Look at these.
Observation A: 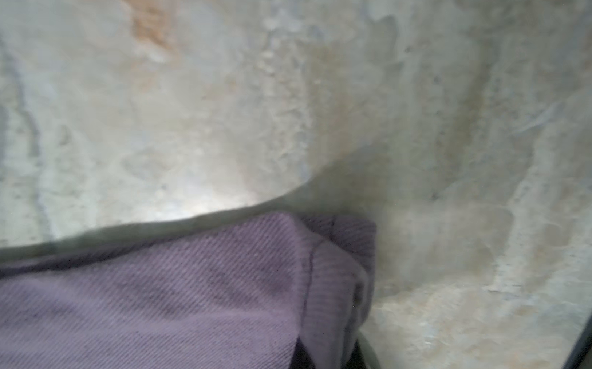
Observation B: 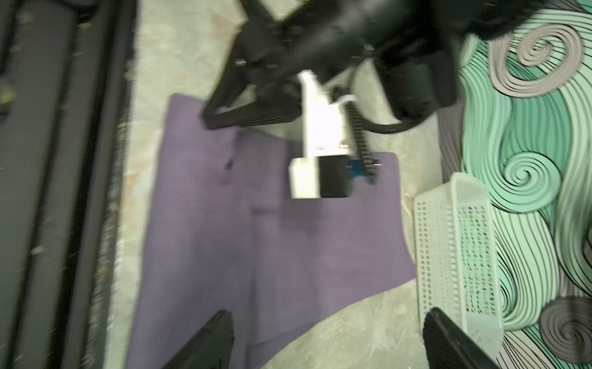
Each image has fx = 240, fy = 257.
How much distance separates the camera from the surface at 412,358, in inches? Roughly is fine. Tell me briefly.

The depth is 19 in.

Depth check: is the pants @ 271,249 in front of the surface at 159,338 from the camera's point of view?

No

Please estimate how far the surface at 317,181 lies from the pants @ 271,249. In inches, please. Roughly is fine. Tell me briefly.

Just about 6 in.

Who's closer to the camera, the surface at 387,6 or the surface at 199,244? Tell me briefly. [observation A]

The nearer one is the surface at 387,6.

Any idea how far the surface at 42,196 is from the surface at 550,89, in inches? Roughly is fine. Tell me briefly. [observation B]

Estimated: 34 in.

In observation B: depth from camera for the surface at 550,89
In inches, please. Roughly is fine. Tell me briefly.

Estimated at 20 in.

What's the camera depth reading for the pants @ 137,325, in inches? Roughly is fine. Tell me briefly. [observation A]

Around 3 in.

